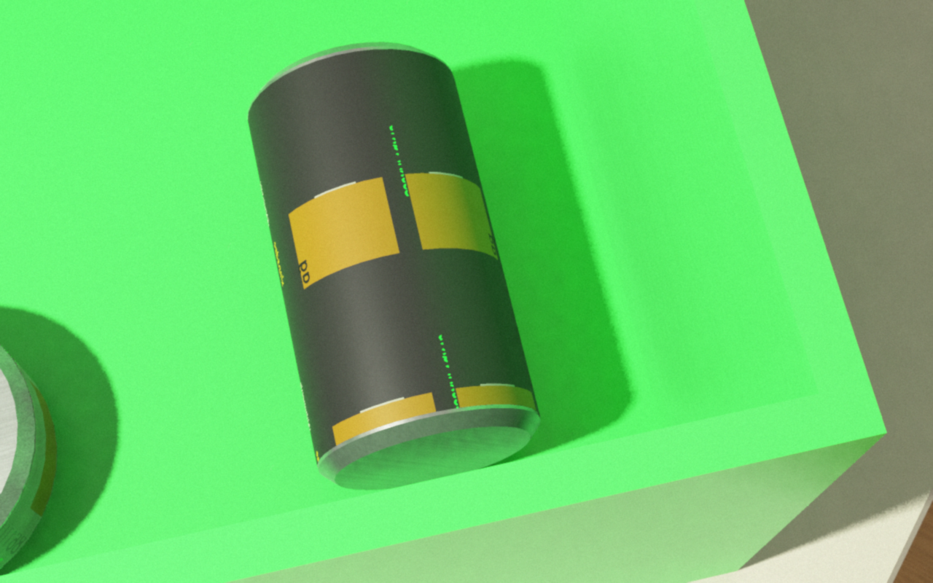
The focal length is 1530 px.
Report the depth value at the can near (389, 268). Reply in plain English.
It's 42.6 centimeters away.
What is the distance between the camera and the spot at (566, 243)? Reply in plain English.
Around 50.0 centimeters.
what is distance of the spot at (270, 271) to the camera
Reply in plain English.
The camera is 49.5 centimeters from the spot at (270, 271).
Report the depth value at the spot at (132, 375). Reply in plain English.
It's roughly 48.3 centimeters from the lens.
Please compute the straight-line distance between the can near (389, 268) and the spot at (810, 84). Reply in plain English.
It's about 18.2 centimeters.
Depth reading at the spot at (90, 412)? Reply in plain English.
47.9 centimeters, roughly.
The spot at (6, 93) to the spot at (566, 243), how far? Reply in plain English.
Just about 19.6 centimeters.
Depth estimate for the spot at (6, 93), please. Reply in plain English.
That's 51.6 centimeters.
